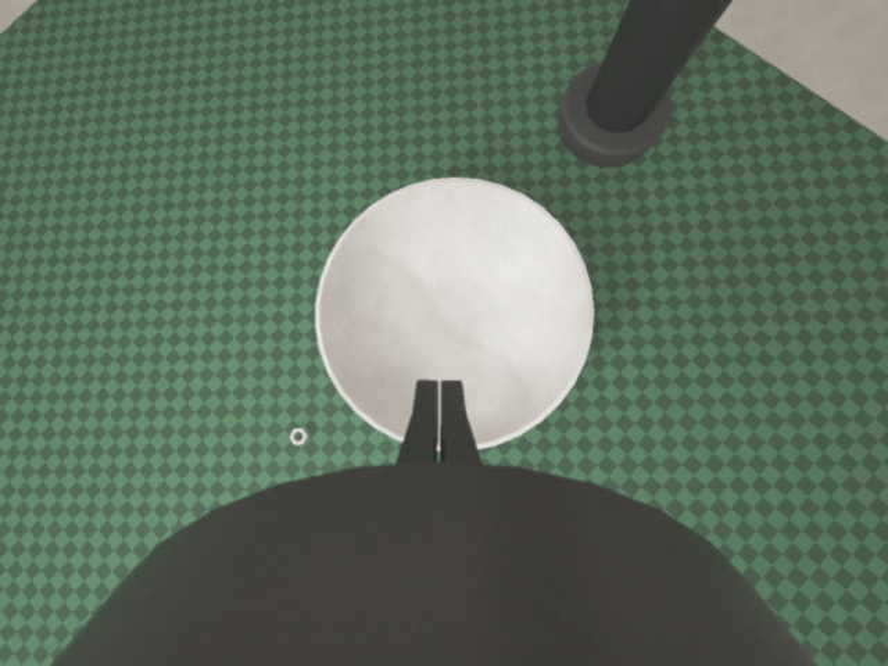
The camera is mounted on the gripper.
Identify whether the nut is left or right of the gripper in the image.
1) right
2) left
2
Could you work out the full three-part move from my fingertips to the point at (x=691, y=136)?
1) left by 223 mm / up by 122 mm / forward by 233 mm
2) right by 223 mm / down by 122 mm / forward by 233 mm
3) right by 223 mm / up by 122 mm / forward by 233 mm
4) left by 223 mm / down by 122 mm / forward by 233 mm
3
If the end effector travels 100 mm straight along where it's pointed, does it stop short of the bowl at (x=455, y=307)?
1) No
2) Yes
2
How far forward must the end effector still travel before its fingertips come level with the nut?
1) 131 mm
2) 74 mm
1
